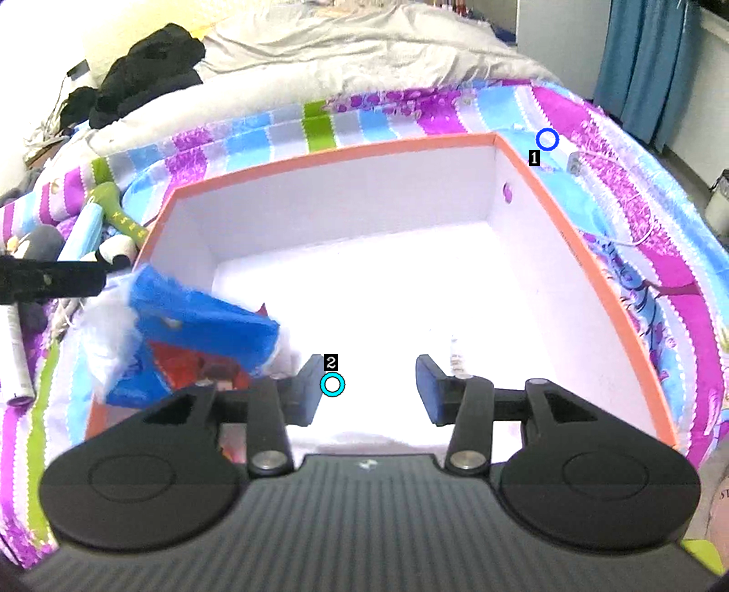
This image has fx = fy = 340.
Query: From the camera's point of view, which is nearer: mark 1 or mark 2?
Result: Mark 2
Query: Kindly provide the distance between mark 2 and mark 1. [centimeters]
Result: About 49.1 cm
